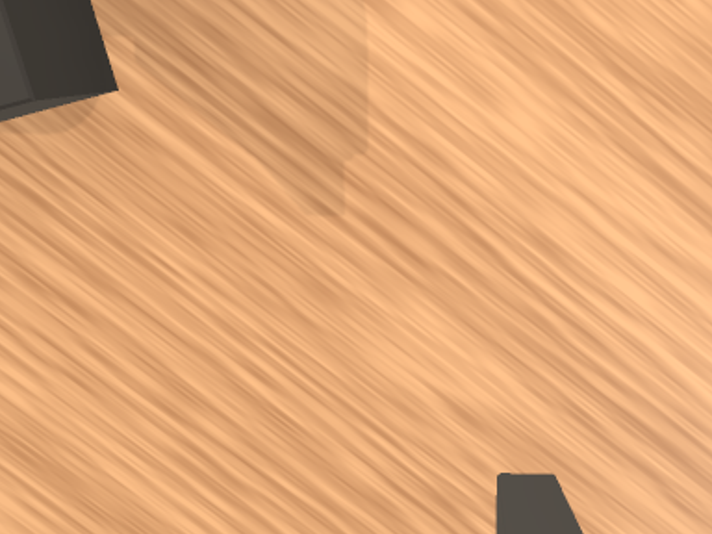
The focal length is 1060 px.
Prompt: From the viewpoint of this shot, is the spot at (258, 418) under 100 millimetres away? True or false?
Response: false

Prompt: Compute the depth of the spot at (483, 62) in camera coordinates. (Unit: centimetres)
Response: 21.3 centimetres from the camera.

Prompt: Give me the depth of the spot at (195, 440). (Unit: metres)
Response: About 0.237 metres.

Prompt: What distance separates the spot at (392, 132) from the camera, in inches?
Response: 8.6 inches, roughly.

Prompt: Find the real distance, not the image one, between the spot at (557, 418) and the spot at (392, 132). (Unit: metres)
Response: Estimated: 0.071 metres.

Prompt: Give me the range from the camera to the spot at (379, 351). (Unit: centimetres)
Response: Around 22.8 centimetres.

